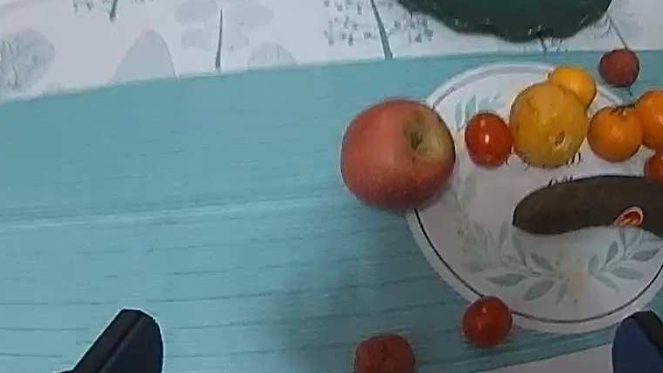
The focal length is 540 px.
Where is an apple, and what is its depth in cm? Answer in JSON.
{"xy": [395, 149], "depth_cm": 29.2}
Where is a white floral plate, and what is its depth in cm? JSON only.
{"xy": [561, 283], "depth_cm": 31.5}
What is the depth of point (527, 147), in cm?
33.6
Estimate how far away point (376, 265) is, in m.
0.316
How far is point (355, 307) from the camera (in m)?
0.301
